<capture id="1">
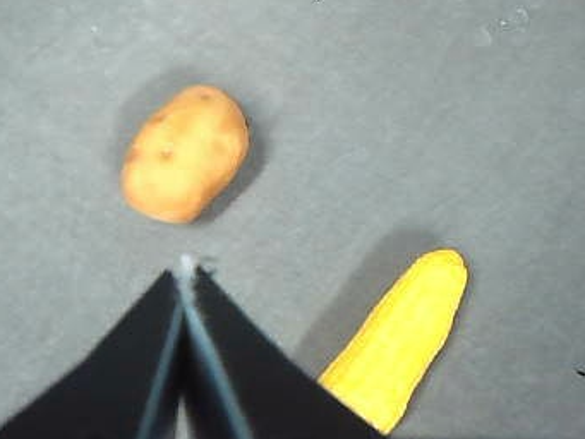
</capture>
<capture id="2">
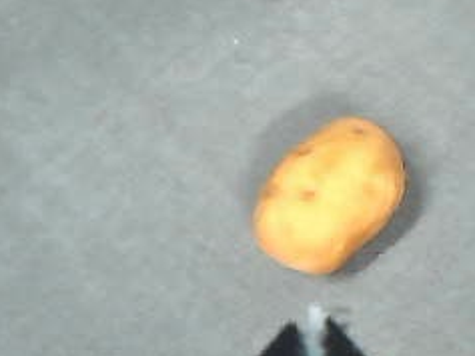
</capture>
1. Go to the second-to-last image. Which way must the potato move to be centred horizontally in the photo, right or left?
right
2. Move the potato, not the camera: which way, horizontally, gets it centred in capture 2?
left
